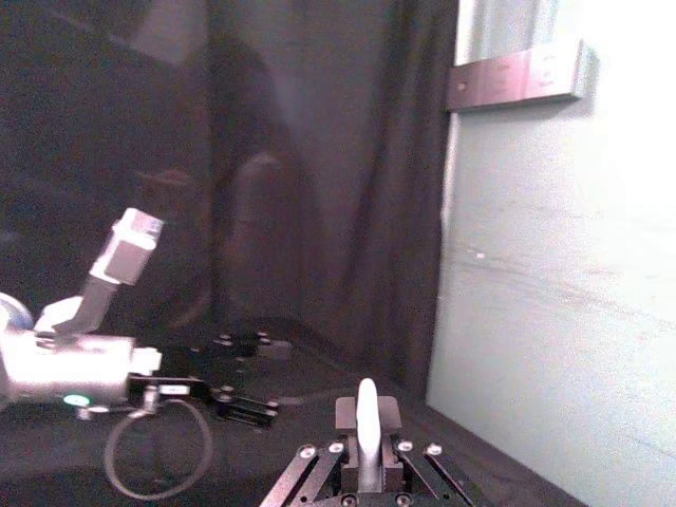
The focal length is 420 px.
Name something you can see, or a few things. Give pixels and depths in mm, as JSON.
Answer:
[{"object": "metal bracket", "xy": [514, 72], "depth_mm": 727}]

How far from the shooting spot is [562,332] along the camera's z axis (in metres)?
0.727

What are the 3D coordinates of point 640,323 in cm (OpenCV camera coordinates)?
(46.4, 10.6, 63.0)

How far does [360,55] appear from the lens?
31.74 inches

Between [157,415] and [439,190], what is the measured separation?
0.665 m

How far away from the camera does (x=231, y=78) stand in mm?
738

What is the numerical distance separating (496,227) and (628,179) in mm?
239

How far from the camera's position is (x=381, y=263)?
913mm

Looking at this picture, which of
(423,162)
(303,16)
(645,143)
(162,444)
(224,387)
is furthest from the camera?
(423,162)

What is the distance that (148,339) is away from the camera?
73.3cm

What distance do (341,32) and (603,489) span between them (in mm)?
927

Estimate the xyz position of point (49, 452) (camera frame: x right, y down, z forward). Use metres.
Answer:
(-0.297, 0.204, 0.424)

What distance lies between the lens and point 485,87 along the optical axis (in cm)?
77.7

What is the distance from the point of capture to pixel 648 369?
0.626m

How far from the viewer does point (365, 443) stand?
134 mm

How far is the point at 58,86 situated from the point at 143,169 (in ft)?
0.550

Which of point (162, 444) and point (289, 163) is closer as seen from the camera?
point (162, 444)

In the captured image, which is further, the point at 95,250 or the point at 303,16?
the point at 303,16
